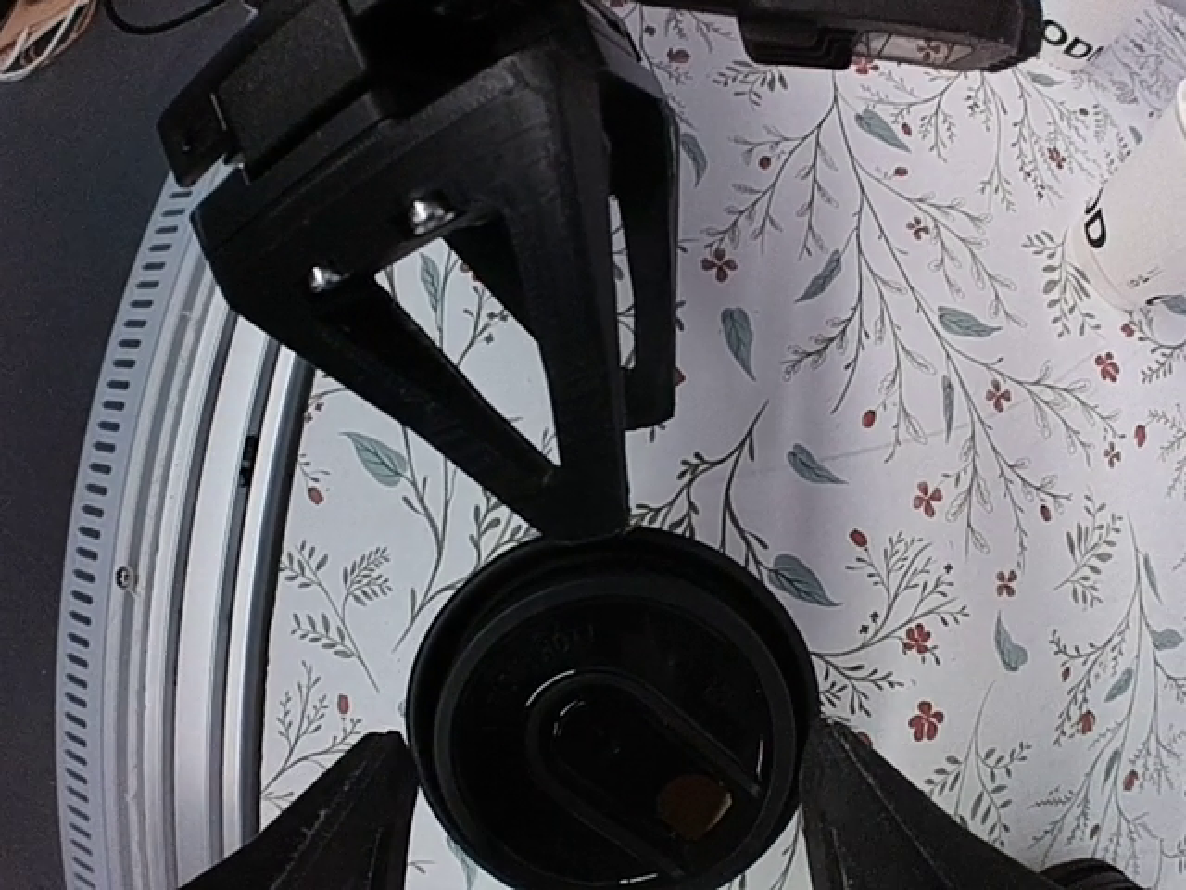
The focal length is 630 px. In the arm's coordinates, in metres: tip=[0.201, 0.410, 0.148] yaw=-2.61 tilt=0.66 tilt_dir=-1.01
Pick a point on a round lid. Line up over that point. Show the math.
Round lid: pixel (616, 699)
Going straight down, the gripper lands at: (606, 735)
Gap right in the picture ~ 0.002 m
Gap up in the picture ~ 0.008 m
Picture right, in the arm's axes = (cos(yaw), sin(yaw)) = (cos(-2.61), sin(-2.61)) = (-0.862, -0.507)
Picture up, in the arm's axes = (-sin(yaw), cos(yaw)) = (0.507, -0.862)
Move = gap right * picture right + gap up * picture up = 0.002 * (-0.862, -0.507) + 0.008 * (0.507, -0.862) = (0.002, -0.008) m
New position = tip + move = (0.201, 0.410) + (0.002, -0.008) = (0.203, 0.402) m
Distance to move = sqrt(0.002**2 + (-0.008)**2) = 0.008 m
Lined up already (within 0.02 m)? 0.008 < 0.02, so yes
